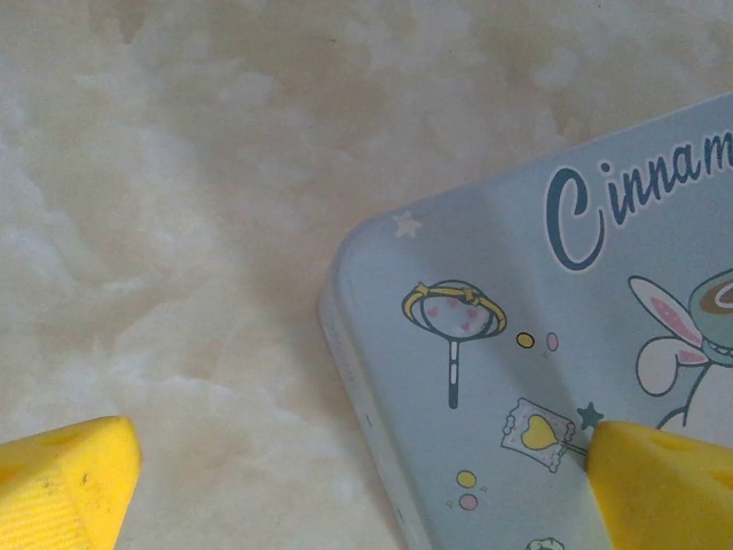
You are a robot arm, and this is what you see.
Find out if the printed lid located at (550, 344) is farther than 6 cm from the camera yes
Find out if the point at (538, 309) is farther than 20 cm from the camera no
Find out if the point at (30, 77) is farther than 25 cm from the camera no
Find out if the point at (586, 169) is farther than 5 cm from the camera yes
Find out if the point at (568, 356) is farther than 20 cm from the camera no
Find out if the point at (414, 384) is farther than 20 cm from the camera no
